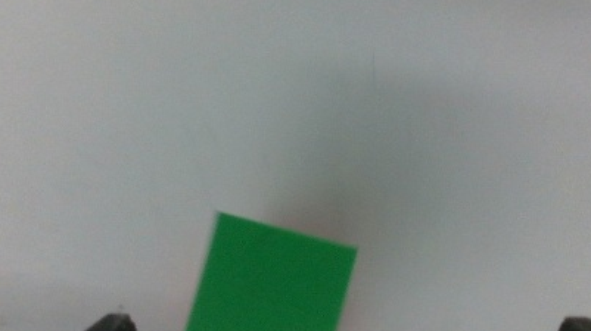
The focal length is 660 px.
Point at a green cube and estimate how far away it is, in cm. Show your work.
Position in the image: (271, 299)
Edge pixels: (200, 282), (339, 320)
Size in the image = sqrt((339 - 200)^2 + (320 - 282)^2) = 144 px
Real size ≈ 4.4 cm
Depth = focal length * real size / size in the image = 660 * 4.4 / 144 = 20.2 cm
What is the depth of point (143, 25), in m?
0.323
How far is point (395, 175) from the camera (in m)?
0.321
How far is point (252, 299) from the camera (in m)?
0.201
